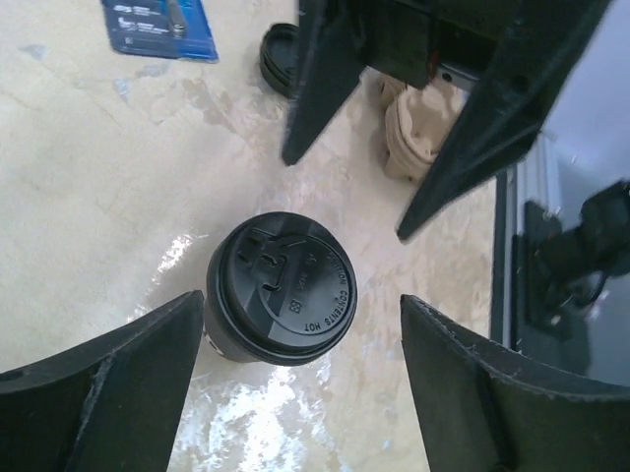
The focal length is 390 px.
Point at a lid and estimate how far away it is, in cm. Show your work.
Pixel: (289, 282)
Opposite edges: (285, 352), (294, 214)
Span in pixels = sqrt((294 - 285)^2 + (352 - 214)^2) = 138 px
Real span: about 8.1 cm
Depth = focal length * real span / span in pixels = 390 * 8.1 / 138 = 22.9 cm
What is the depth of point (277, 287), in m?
0.209
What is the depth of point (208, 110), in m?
0.382
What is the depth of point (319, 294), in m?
0.220
